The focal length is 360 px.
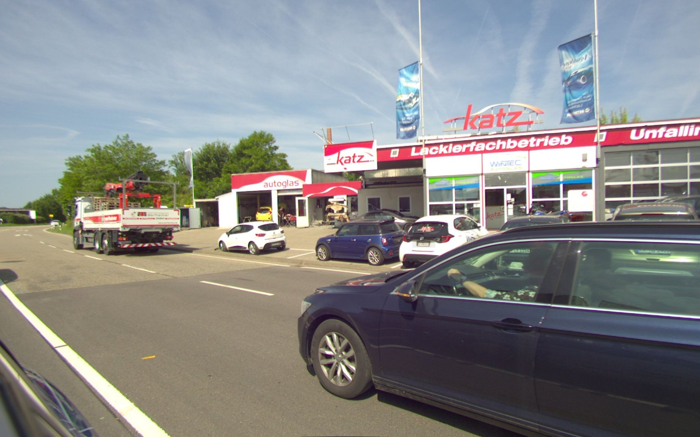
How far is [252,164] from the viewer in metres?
43.9

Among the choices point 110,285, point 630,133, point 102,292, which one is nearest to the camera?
point 102,292

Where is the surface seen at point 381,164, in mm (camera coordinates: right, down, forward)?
(2365, -3287, 23183)

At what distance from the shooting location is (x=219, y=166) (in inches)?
1808

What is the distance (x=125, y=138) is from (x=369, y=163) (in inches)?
1731

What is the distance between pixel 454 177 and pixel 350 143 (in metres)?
5.75

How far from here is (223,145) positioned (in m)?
47.6

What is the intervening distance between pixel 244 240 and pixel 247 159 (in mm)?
29930

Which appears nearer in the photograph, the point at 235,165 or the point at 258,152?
the point at 258,152

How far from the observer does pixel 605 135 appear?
16107 millimetres

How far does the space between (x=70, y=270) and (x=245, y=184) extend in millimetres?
21469

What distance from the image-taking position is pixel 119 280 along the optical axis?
31.4 ft

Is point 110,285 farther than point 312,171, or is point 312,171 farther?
point 312,171

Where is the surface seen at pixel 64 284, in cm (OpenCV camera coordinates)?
(-692, 163, 899)

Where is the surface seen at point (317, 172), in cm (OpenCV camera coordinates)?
(-241, -388, 3249)

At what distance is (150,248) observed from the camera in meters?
15.7

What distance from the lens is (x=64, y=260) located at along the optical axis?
15632 millimetres

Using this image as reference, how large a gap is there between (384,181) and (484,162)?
10.4 meters

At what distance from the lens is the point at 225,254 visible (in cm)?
1624

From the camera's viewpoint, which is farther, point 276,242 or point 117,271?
point 276,242

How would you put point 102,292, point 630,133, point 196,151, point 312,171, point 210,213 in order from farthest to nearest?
point 196,151
point 210,213
point 312,171
point 630,133
point 102,292

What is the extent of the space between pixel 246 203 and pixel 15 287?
3012 cm

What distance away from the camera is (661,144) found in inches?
611
